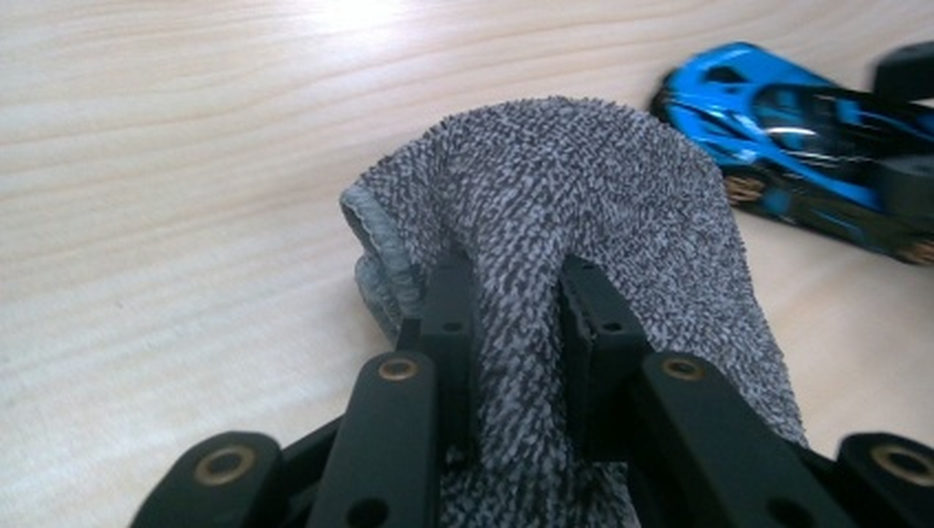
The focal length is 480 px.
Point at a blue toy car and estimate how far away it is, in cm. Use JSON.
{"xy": [818, 148], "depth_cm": 17.6}
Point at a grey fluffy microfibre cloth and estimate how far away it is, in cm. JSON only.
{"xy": [542, 181], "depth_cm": 8.6}
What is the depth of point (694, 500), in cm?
5.0
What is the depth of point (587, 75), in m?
0.201
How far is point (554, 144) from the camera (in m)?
0.091
